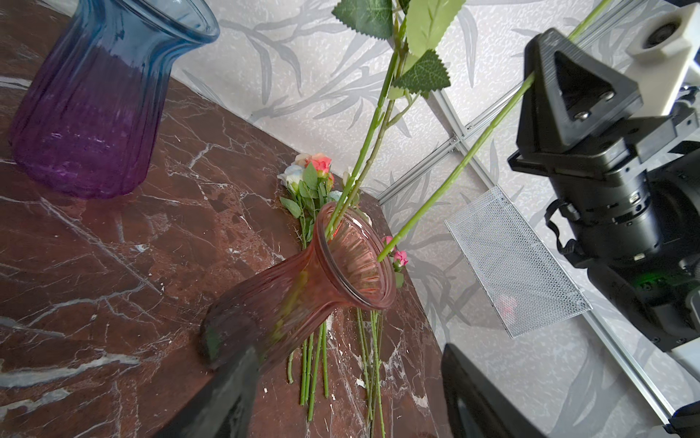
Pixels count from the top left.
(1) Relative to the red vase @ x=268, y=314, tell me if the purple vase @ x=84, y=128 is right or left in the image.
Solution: left
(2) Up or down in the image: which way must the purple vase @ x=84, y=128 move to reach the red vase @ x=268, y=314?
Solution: down
